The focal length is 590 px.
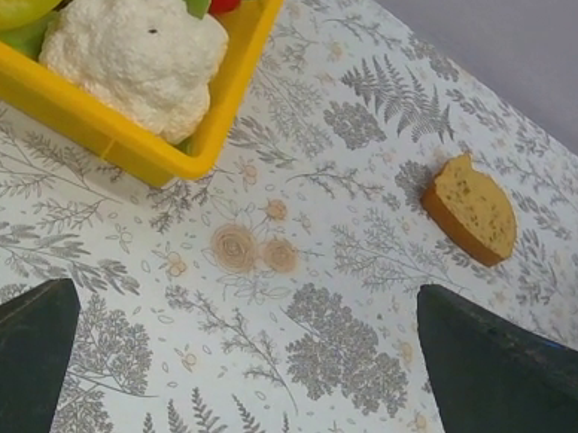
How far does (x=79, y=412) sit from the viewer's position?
33.8cm

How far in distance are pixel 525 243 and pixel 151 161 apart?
457 millimetres

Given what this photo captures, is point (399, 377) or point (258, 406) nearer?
point (258, 406)

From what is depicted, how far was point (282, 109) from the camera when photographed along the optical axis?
523 millimetres

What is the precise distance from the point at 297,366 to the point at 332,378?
34mm

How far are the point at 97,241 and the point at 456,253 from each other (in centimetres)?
35.6

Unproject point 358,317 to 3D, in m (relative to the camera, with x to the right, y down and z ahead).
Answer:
(0.057, 0.084, 0.486)

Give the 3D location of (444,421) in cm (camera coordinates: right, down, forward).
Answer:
(3.5, 4.7, 13.3)

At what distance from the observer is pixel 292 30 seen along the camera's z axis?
1.864 ft

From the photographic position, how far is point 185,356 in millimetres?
389

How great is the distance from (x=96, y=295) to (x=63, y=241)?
0.134 ft

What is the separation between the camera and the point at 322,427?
16.90 inches

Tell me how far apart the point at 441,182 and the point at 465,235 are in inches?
2.24

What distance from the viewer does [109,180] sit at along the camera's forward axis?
40.4 centimetres

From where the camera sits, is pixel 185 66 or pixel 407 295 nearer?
pixel 185 66

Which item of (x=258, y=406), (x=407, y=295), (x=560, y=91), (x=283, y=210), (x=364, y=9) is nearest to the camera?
(x=258, y=406)

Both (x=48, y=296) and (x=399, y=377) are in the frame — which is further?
(x=399, y=377)

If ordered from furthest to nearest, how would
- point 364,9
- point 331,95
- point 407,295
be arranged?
point 364,9 → point 331,95 → point 407,295

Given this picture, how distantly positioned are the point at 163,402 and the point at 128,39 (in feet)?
0.749

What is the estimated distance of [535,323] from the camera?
617mm

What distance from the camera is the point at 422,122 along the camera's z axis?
0.632 meters

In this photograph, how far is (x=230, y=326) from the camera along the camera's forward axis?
41.6 cm

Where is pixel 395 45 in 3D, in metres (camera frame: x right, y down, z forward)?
(0.117, -0.189, 0.656)
